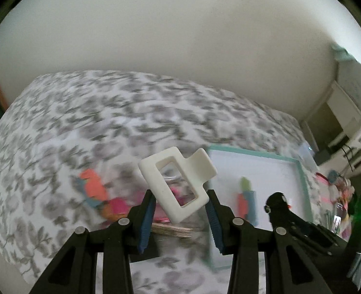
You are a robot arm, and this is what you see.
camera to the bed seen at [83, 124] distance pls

30.9 centimeters.

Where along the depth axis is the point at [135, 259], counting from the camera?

16.1 centimeters.

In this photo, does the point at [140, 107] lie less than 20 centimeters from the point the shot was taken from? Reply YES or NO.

NO.

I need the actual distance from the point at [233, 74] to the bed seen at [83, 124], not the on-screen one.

49.8 centimeters.

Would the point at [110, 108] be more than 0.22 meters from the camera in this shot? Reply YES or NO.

YES.

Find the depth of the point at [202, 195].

10.3 centimeters.

